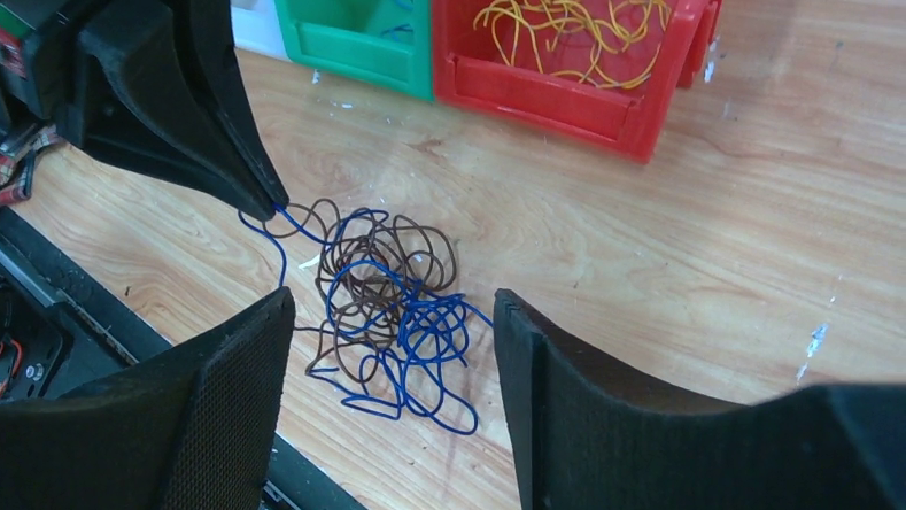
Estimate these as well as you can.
**Question:** how far to the red bin at [613, 117] from the fingertips
**Answer:** 14.2 cm

**Question:** Which way must you shift to be aligned with the green bin at [346, 15]: left or right?
**Answer:** left

**Question:** How far ahead of the fingertips is the green bin at [346, 15], measured along the gripper's pointing direction?
**Answer:** 26.4 cm

